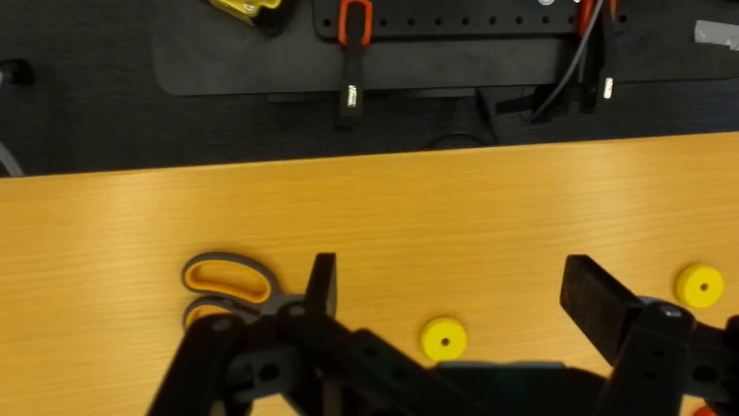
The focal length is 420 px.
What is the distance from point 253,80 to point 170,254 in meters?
0.181

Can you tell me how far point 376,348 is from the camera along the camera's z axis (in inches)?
3.62

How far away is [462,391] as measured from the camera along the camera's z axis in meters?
0.080

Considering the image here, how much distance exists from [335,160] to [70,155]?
132.4cm

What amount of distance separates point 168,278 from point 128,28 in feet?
4.022

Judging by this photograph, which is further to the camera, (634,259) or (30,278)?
(634,259)

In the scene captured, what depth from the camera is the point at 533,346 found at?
0.363 metres

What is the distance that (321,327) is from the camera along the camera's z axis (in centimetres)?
10.6

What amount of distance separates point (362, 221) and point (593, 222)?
0.623 feet

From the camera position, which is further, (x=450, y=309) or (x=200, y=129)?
(x=200, y=129)

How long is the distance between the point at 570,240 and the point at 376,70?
231mm

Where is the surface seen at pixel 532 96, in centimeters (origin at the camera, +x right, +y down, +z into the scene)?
(19.0, -13.3, 49.9)

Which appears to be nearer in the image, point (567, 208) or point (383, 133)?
point (567, 208)

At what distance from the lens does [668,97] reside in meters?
1.376

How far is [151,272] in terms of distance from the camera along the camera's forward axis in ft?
1.080

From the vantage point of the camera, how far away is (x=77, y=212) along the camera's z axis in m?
0.317

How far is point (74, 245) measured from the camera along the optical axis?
0.321m

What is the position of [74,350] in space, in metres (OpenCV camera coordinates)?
(-0.234, 0.111, 0.334)

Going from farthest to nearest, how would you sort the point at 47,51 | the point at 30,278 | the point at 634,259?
the point at 47,51 → the point at 634,259 → the point at 30,278

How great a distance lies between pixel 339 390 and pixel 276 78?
36.3cm

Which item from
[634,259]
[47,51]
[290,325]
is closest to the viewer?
[290,325]

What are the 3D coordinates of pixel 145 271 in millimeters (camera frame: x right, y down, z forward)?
(-175, 48, 329)

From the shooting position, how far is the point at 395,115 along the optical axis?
1349 millimetres
